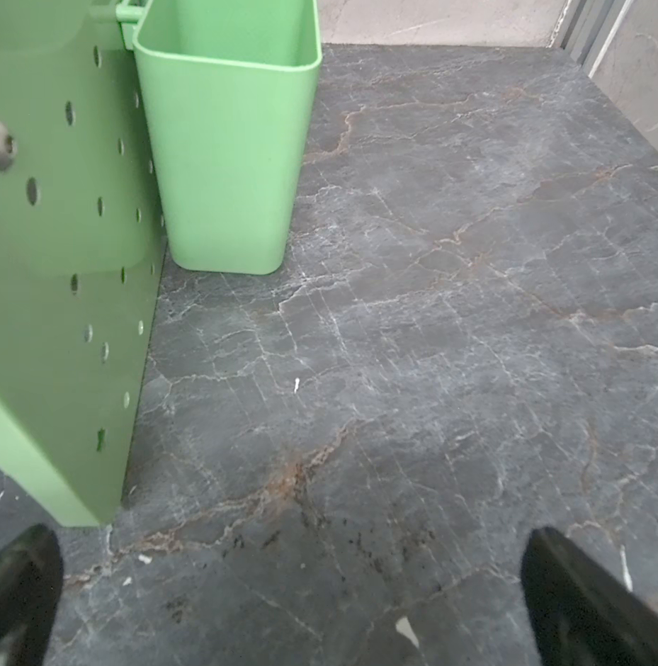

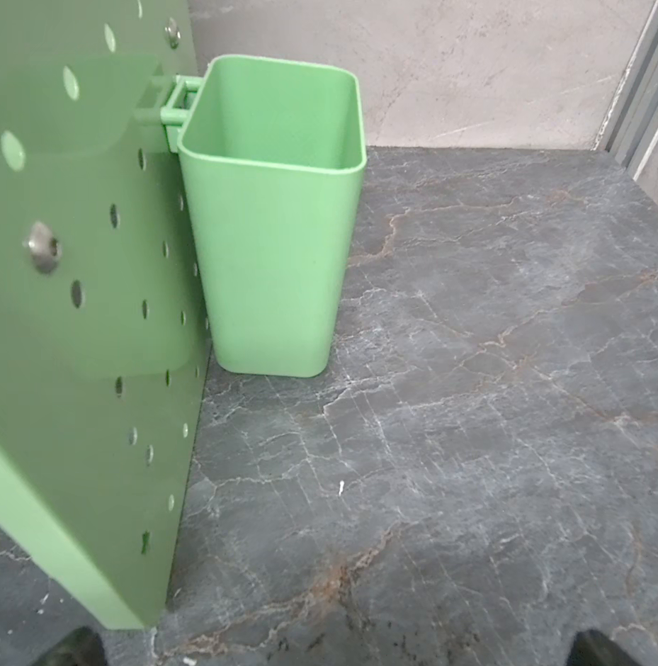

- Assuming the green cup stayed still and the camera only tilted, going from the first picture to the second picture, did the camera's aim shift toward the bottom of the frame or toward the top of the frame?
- Toward the top of the frame.
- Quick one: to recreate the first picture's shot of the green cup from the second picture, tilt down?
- Yes.
